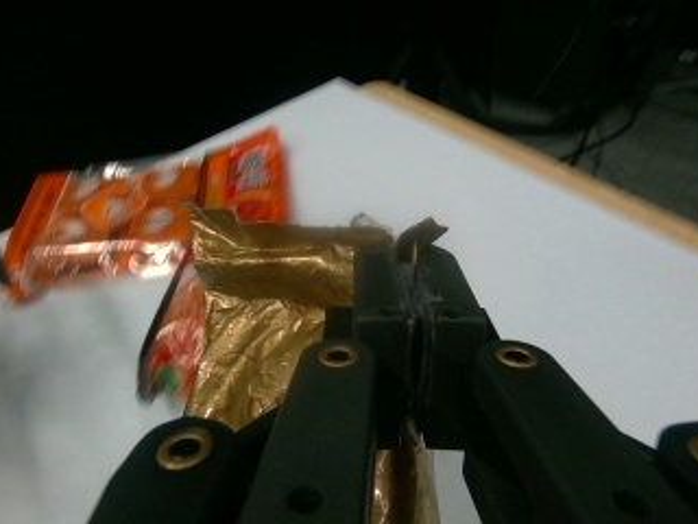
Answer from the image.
Operator: From where this photo was taken, how far away is the point at [430, 380] in inches?
Robot: 3.2
Operator: Report the depth value at the crumpled golden foil packet seen at [265, 313]. (in inches)
Robot: 6.4
Operator: Tell me the distance from the viewpoint to the point at [337, 496]. (in inches)
Robot: 1.9
Operator: Which lies at the greater depth: the point at [46, 413] or the point at [151, 184]?
Robot: point at [151, 184]
Operator: How far would I have to move to get from the point at [230, 280] to the crumpled golden foil packet seen at [265, 313] in a straight line in inches?
Robot: 0.6
Operator: Which is more close to camera, the point at [483, 350] or the point at [230, 280]?
Robot: point at [483, 350]
